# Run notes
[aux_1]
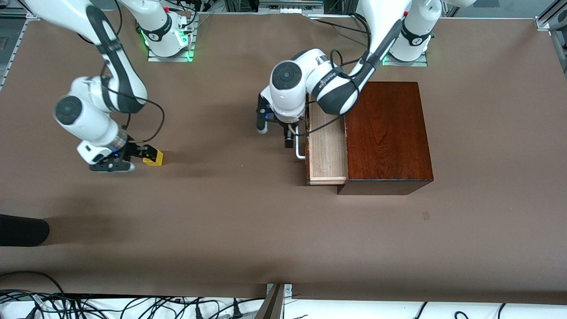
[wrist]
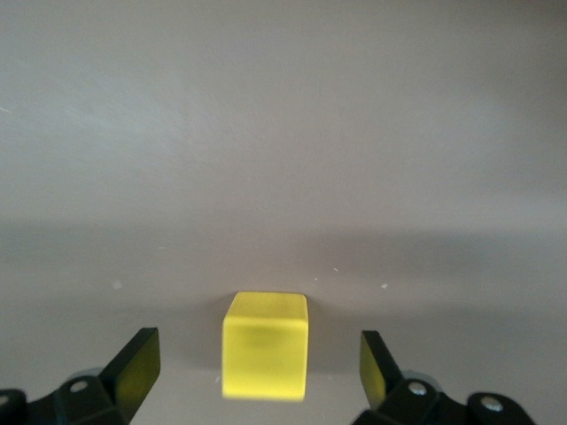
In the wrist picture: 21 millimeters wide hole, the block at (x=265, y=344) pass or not no
